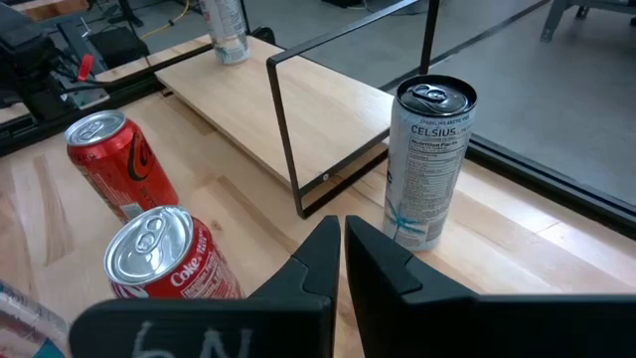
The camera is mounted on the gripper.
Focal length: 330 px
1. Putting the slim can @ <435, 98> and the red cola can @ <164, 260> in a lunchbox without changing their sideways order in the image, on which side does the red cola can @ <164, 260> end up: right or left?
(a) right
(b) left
b
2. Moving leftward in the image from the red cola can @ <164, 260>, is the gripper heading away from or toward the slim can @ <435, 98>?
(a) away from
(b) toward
a
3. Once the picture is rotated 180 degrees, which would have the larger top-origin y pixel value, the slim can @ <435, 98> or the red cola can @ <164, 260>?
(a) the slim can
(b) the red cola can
a
